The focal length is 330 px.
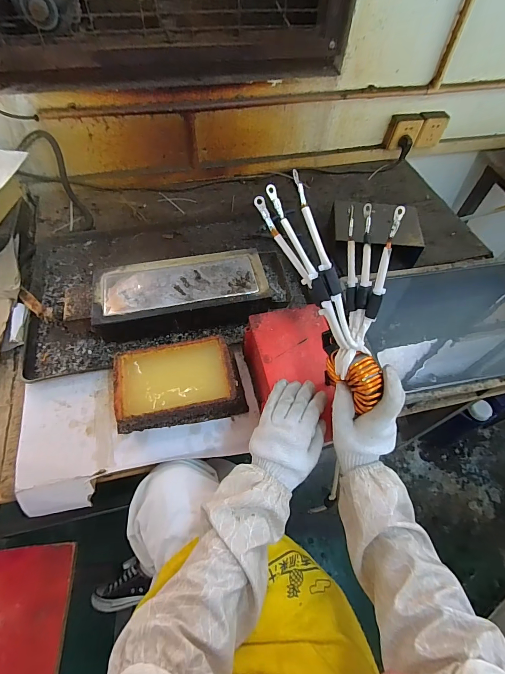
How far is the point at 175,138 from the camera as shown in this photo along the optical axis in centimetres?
92.6

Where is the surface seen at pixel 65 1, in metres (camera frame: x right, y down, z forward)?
(-0.413, -0.741, 0.736)

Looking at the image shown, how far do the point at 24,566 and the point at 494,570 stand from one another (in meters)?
1.441

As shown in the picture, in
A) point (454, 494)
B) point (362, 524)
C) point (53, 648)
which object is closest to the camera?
point (362, 524)

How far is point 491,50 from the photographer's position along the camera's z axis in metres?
0.929

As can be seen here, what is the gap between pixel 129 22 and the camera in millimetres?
727

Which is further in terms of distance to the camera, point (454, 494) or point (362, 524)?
point (454, 494)

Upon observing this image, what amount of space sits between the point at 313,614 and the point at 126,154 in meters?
1.098

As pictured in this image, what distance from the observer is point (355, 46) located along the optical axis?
2.744 feet

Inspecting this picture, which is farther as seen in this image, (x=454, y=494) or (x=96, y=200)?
(x=454, y=494)

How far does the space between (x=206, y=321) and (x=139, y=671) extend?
524 millimetres

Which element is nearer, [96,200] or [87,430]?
[87,430]

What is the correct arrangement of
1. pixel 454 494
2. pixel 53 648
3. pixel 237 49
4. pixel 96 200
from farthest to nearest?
1. pixel 454 494
2. pixel 96 200
3. pixel 237 49
4. pixel 53 648

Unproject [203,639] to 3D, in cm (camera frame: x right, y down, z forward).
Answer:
(-4.8, 29.6, 32.6)

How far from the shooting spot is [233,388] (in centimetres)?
57.0

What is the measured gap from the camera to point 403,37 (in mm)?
840

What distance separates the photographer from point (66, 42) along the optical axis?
2.456 ft

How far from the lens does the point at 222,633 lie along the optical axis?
0.340m

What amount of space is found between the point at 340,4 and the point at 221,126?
1.234ft

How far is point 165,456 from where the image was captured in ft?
1.865

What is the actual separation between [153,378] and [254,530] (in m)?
0.296

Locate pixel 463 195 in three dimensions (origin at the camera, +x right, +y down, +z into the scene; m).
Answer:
(0.810, -0.545, 1.280)

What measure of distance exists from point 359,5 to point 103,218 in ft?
2.637
